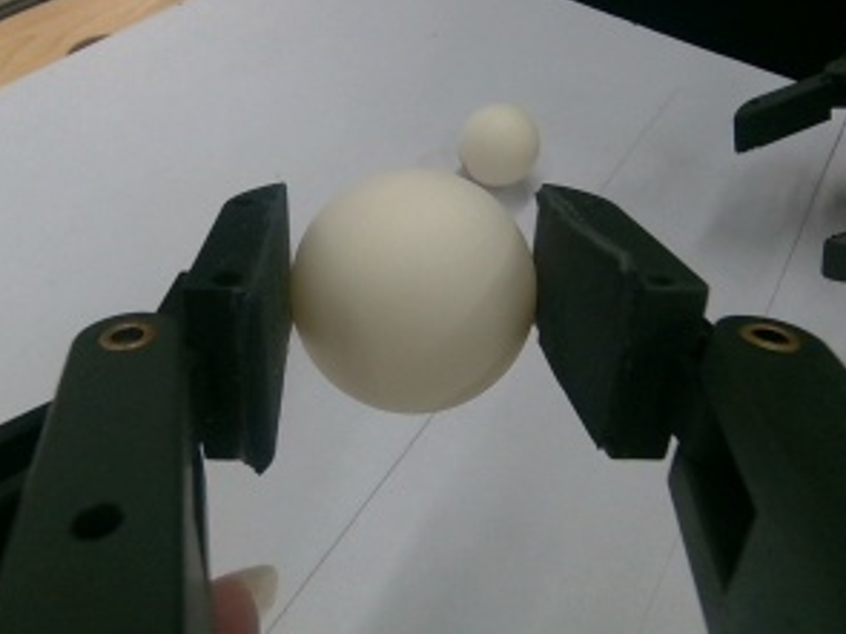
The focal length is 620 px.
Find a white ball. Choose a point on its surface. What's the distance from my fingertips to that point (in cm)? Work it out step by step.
Where the fingertips would meet: pixel (399, 263), depth ≈ 10.8 cm
White ball: pixel (500, 139), depth ≈ 29.1 cm
Ahead = object depth − fingertip depth = 29.1 − 10.8 = 18.3 cm
Right of the fingertips ≈ 5.5 cm
Down from the fingertips ≈ -6.6 cm
Total distance = √(ahead² + right² + down²) = √(18.3² + 5.5² + (-6.6)²) = 20.2 cm
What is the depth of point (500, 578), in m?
0.199
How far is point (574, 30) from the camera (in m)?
0.432
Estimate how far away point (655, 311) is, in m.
0.079
